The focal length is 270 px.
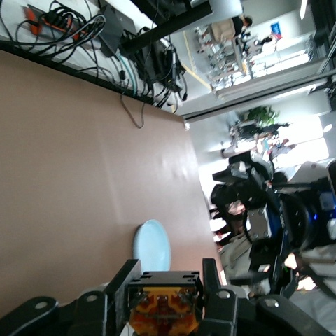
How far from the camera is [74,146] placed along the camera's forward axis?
633mm

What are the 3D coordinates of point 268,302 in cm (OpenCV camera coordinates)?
(4.0, 5.4, 10.5)

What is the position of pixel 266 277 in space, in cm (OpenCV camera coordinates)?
(10.9, 12.2, 29.1)

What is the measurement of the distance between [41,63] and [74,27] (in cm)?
13.1

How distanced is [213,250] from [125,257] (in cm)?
78.5

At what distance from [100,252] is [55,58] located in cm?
46.0

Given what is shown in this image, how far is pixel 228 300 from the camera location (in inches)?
4.32

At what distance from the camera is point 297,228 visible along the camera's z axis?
0.322m

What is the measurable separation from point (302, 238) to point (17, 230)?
0.435m

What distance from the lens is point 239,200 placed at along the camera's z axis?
0.332 metres

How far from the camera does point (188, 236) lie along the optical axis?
111.8 cm

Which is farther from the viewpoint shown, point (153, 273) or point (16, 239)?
point (16, 239)

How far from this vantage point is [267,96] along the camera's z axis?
120.6 cm

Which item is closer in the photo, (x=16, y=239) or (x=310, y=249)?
(x=310, y=249)

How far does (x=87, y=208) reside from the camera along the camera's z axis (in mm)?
620

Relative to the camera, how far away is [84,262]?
22.55 inches

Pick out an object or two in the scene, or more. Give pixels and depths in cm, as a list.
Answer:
- switch [164,304]: 13.1 cm

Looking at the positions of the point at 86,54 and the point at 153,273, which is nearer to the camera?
the point at 153,273
